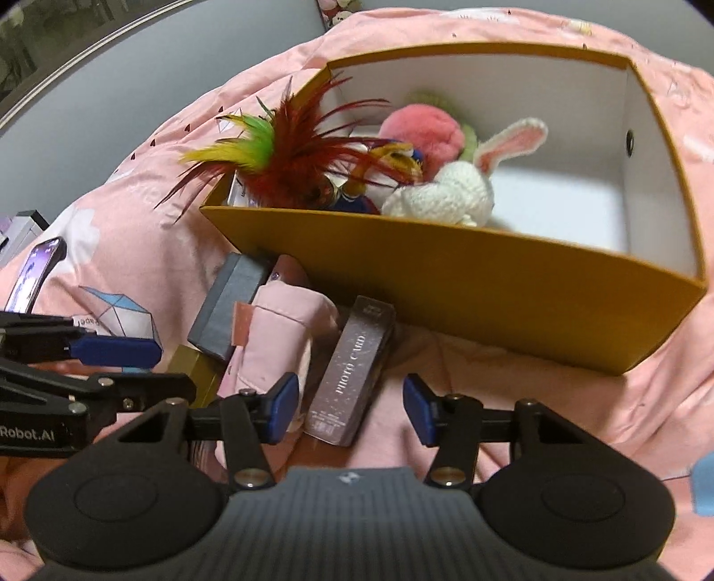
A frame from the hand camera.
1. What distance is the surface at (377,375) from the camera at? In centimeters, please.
20.9 centimeters
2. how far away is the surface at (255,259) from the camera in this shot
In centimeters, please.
22.3 centimeters
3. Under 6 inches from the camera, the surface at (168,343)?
no
